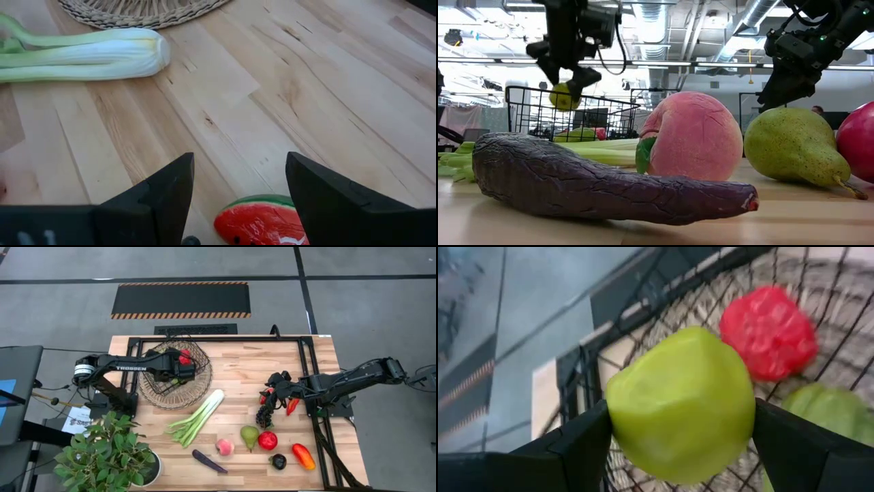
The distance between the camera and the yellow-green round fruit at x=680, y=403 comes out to 8.7 cm.
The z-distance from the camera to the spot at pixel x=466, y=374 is 288.7 cm.
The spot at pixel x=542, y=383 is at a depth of 43.6 cm.
